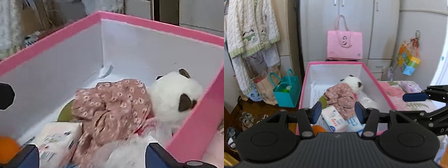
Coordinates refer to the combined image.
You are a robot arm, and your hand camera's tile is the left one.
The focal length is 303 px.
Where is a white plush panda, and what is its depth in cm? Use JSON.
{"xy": [175, 96], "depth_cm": 31.5}
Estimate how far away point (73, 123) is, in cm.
33.4
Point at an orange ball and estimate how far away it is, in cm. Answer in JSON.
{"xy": [3, 148], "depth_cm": 31.5}
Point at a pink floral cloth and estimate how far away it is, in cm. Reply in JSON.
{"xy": [111, 112], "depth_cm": 30.4}
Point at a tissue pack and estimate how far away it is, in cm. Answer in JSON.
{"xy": [56, 140], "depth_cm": 31.5}
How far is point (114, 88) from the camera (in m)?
0.33
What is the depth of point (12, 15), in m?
1.01
